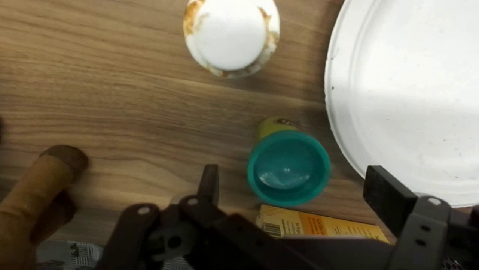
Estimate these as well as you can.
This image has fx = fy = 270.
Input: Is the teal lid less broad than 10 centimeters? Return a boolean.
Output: True
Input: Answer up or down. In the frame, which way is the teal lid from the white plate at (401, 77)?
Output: Down.
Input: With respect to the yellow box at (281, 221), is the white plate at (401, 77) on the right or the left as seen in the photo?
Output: Right.
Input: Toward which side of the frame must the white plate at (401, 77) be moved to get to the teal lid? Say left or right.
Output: Left.
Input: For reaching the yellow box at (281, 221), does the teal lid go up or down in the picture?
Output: Down.
